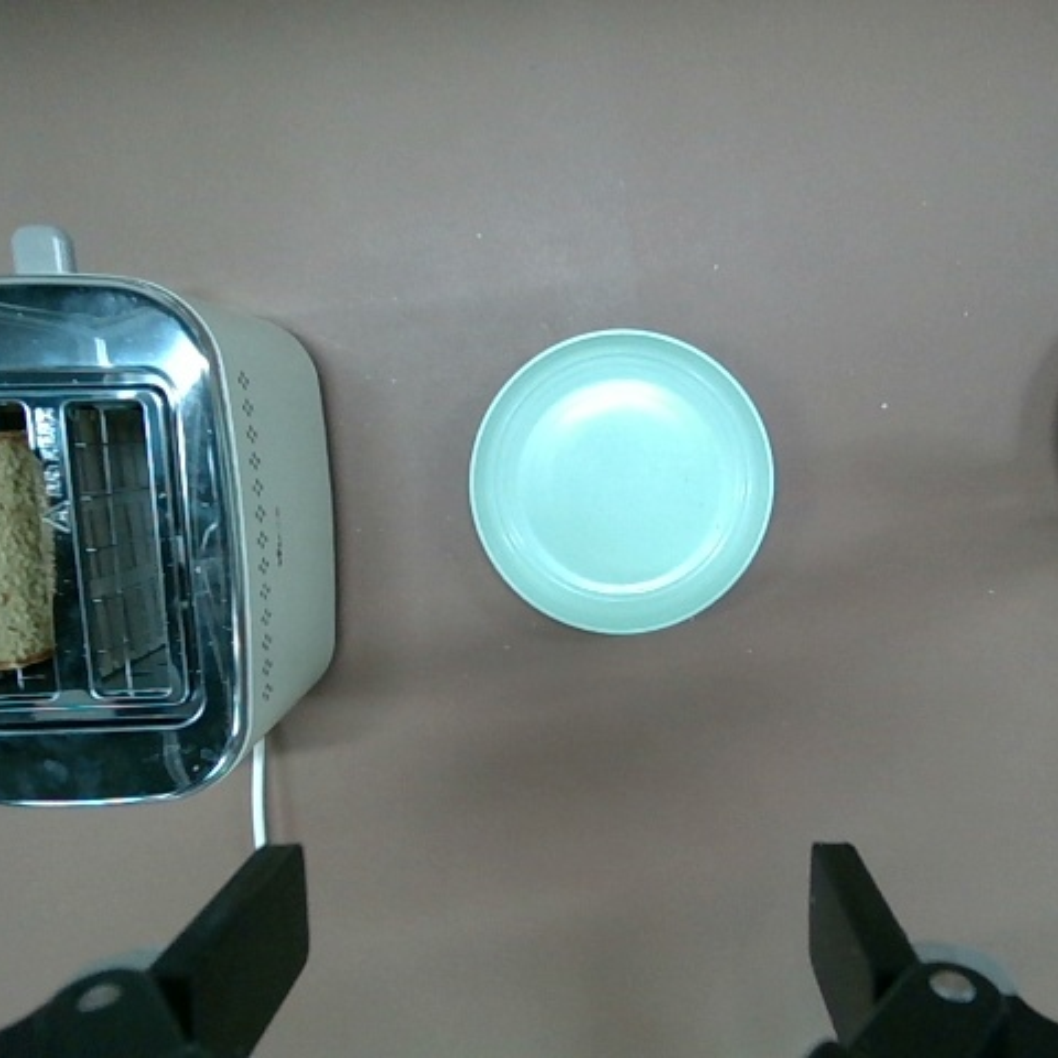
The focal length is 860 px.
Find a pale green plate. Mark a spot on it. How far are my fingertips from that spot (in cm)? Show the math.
Where the fingertips would meet: pixel (561, 861), depth ≈ 16.4 cm
Pale green plate: pixel (622, 481), depth ≈ 57.6 cm
Ahead = object depth - fingertip depth = 57.6 - 16.4 = 41.2 cm
Right of the fingertips ≈ 1.5 cm
Down from the fingertips ≈ -10.1 cm
Total distance = √(ahead² + right² + down²) = √(41.2² + 1.5² + (-10.1)²) = 42.4 cm
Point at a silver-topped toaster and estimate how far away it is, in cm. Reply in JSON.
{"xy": [234, 530], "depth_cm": 40.1}
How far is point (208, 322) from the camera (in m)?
0.399
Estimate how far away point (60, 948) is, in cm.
60.5
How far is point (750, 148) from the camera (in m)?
0.558
